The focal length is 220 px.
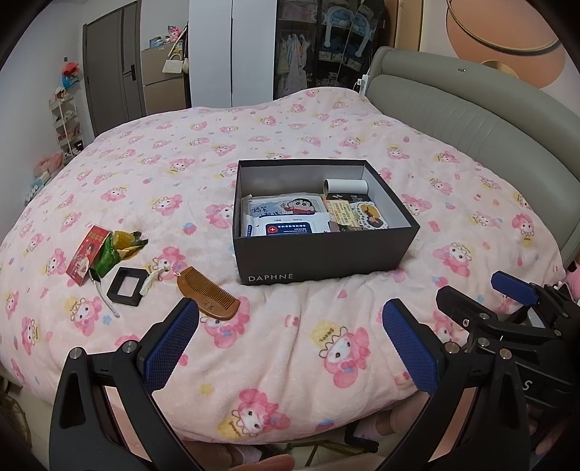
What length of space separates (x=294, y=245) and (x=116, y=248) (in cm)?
35.0

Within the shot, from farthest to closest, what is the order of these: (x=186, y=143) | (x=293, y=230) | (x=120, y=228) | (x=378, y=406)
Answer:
(x=186, y=143) > (x=120, y=228) > (x=293, y=230) > (x=378, y=406)

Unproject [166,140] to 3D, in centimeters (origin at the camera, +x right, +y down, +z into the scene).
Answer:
(-51.8, -40.5, 77.7)

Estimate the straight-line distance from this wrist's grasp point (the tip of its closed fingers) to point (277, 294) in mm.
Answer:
219

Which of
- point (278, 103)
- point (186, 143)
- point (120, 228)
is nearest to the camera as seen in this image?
point (120, 228)

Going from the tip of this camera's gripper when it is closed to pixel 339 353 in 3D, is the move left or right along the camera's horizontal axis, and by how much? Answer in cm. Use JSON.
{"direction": "right", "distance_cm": 6.7}

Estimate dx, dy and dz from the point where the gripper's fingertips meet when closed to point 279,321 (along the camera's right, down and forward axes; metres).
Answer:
(-0.013, 0.087, 0.173)

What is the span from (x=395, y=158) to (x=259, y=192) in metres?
0.467

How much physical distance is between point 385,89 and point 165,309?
1494 millimetres

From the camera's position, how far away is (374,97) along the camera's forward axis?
1.149 metres

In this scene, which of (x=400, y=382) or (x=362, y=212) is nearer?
(x=400, y=382)

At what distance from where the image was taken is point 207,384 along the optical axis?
228mm

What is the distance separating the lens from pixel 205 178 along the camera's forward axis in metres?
0.569

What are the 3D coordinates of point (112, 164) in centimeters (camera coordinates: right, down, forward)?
(-69.0, -28.1, 63.6)

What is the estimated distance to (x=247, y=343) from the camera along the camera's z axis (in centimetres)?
27.8

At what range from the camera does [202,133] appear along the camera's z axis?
81.8 cm

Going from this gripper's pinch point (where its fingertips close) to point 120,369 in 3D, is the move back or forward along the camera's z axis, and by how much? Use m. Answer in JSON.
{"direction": "back", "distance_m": 0.081}

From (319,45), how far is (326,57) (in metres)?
0.146

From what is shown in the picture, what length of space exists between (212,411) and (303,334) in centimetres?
16.7

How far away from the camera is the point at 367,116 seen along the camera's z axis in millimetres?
851

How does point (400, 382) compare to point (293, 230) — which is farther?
point (293, 230)

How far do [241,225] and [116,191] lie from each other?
0.466m

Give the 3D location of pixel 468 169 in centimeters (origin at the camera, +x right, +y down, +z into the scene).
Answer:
(59.4, -22.0, 53.3)

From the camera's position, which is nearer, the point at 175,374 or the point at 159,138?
the point at 175,374

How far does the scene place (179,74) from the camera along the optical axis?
1455 mm

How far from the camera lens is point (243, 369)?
250 mm

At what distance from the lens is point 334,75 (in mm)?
1732
